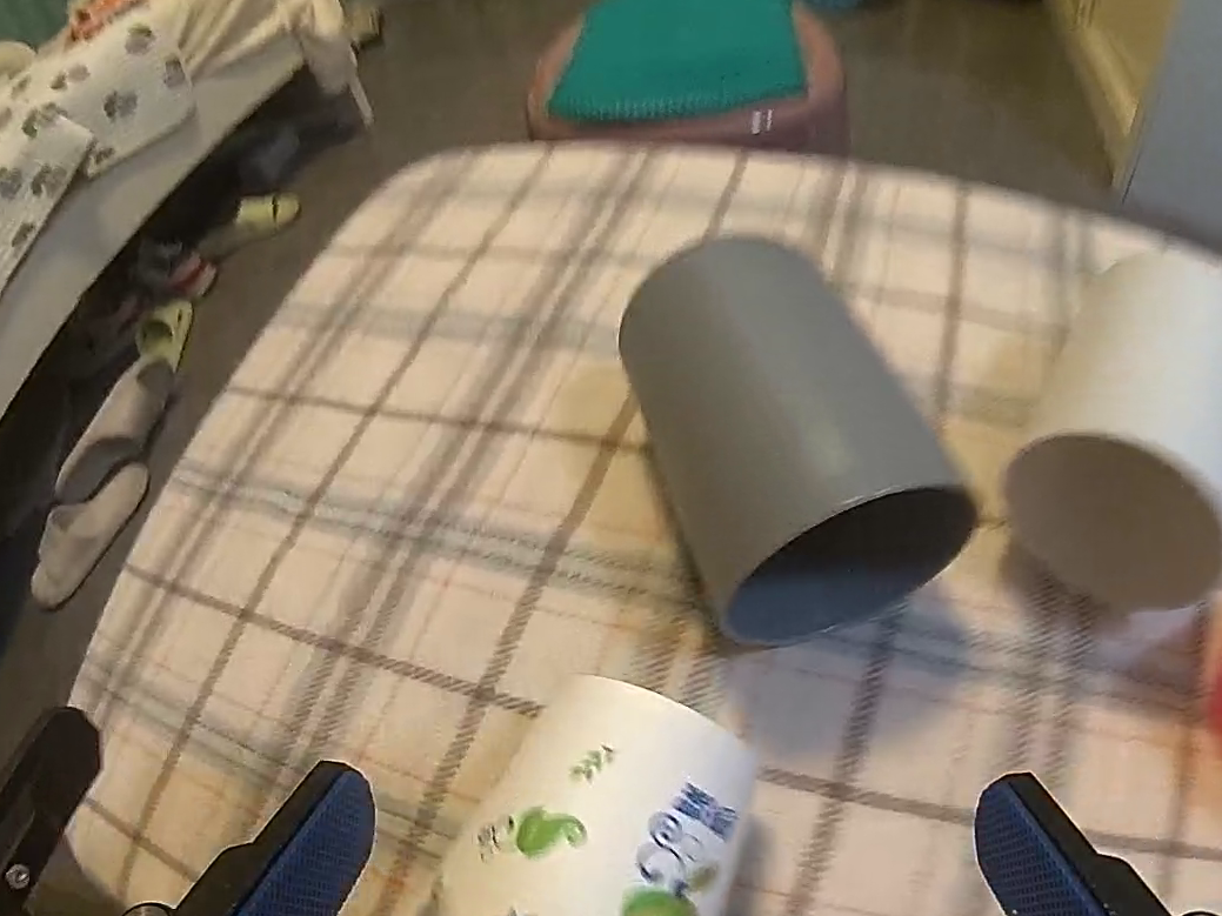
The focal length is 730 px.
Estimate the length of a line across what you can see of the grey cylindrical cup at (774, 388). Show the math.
True size ≈ 11.5 cm
Endpoints: (714, 240), (867, 615)
Apparent size = √((867 - 714)² + (615 - 240)²) = 405 px
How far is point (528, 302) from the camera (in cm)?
28.2
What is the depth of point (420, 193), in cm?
33.4
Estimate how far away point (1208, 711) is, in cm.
17.8
